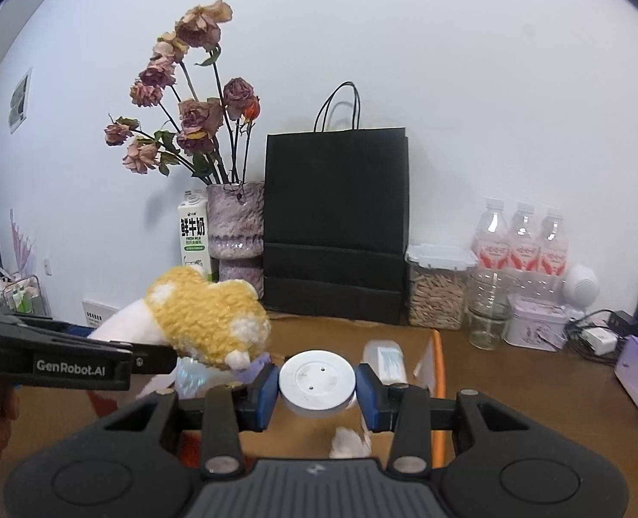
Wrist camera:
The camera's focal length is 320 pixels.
Operator: Can you tell if the spot at (66, 129) is closer to the camera than the jar @ (437, 295)? Write 1 for yes and 0 for no.
Robot: 0
Operator: Which one is less deep in the scene, the spot at (487, 174) or the spot at (227, 451)?
Robot: spot at (227, 451)
Operator: Distance from camera to the spot at (252, 271): does it exceed 91 cm? Write 1 for yes and 0 for no.
Robot: 0
Operator: Would you say the spot at (559, 114) lies more than 23 cm from where the camera is? Write 1 for yes and 0 for no.
Robot: 1
